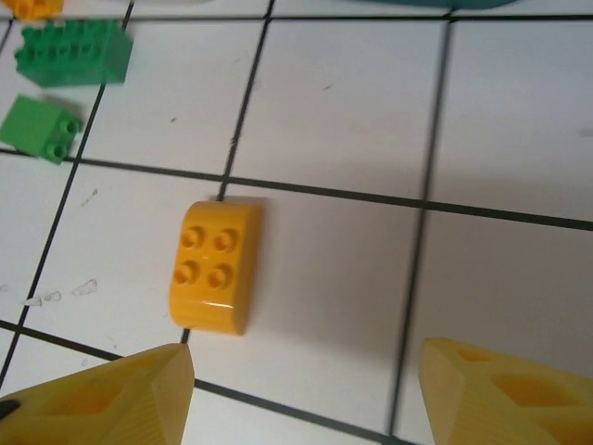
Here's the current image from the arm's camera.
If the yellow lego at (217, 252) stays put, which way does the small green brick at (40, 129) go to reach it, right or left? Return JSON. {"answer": "right"}
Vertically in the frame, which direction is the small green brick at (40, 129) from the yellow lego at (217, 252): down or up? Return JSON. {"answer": "up"}
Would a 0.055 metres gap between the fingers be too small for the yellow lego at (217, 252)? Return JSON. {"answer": false}
